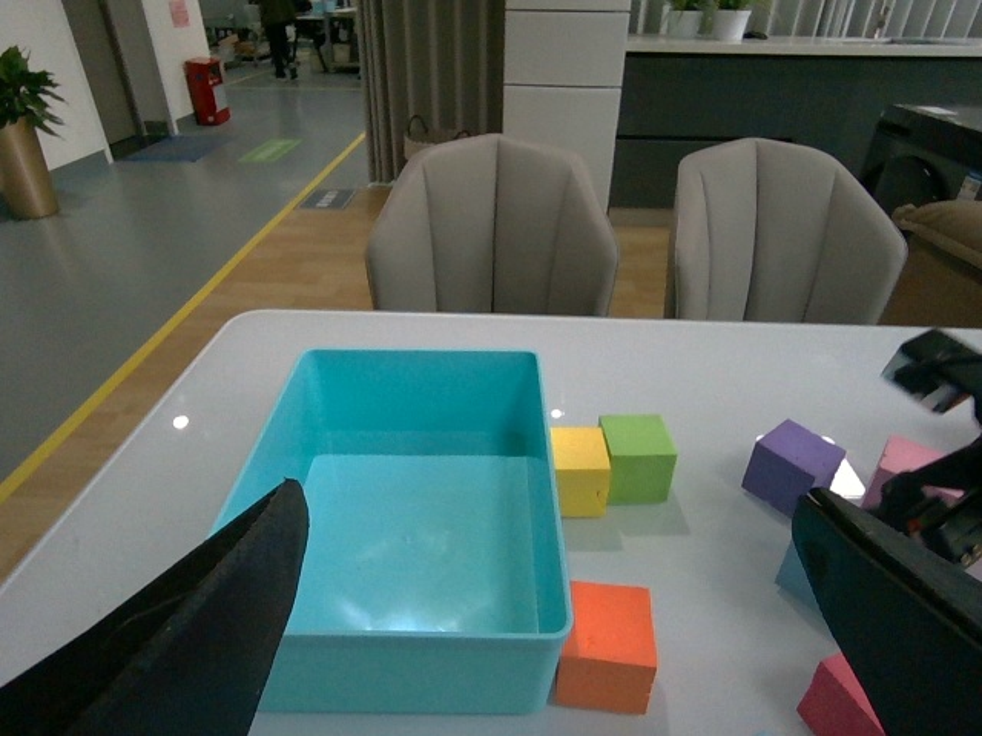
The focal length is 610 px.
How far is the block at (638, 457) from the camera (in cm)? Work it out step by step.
Actual size ~ 8.1 cm
Opposite edges: (637, 415), (641, 502)
Size in pixels = sqrt((641 - 637)**2 + (502 - 415)**2) = 87 px
Depth = focal length * actual size / size in pixels = 610 * 8.1 / 87 = 56.8 cm
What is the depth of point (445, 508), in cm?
56.6
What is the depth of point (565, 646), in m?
0.386
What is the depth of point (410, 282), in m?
1.072
